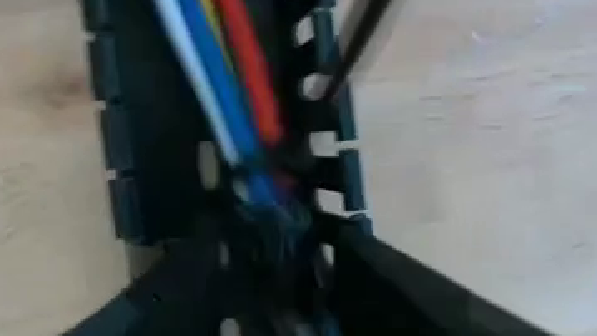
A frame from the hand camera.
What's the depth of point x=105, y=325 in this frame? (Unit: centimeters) 6.2 centimeters
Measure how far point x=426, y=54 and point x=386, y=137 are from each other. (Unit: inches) 1.1 inches
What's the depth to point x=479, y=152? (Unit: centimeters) 17.1 centimeters
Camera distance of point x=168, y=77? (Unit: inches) 4.6 inches
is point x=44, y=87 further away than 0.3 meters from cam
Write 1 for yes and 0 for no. 0
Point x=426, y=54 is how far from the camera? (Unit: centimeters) 16.5 centimeters
